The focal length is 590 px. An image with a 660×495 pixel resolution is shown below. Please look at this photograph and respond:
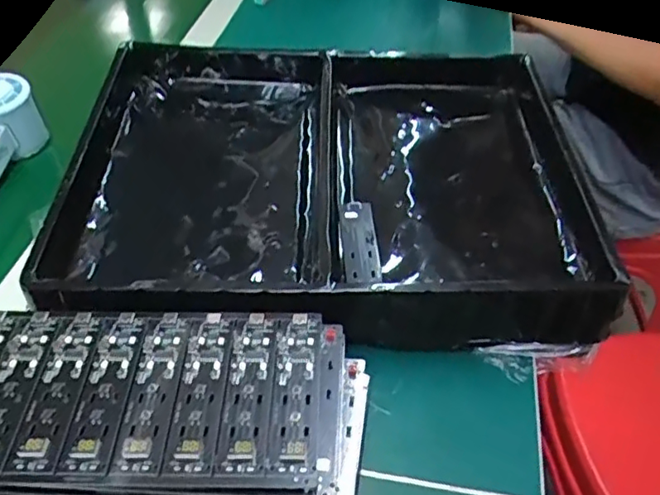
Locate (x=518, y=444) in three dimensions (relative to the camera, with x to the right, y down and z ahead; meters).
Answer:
(0.115, 0.120, 0.358)

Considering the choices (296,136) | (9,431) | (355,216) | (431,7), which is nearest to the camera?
(9,431)

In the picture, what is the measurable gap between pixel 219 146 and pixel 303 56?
124 mm

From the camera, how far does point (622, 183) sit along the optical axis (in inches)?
30.14

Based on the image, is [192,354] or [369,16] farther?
[369,16]

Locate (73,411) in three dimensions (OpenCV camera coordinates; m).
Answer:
(-0.131, 0.084, 0.300)

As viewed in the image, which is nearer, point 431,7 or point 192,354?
point 192,354

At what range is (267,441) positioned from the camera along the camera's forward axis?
0.287m

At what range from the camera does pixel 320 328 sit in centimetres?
33.7

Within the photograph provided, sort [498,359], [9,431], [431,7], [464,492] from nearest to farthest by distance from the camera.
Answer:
[9,431], [464,492], [498,359], [431,7]

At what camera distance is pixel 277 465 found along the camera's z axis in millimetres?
280

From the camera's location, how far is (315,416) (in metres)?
0.299

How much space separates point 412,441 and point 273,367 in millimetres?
102

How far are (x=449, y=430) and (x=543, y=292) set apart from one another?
0.333ft

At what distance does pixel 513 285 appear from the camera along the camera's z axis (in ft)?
1.140

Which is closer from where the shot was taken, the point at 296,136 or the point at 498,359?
the point at 498,359

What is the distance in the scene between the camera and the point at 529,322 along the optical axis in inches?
15.23

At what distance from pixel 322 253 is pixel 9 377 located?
20.2 centimetres

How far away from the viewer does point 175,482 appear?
27.6 cm

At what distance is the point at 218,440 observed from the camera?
0.946 feet

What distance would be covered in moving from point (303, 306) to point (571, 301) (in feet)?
0.534

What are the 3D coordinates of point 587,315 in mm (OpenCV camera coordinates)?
(160, 42, 366)

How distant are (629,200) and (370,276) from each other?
557 mm
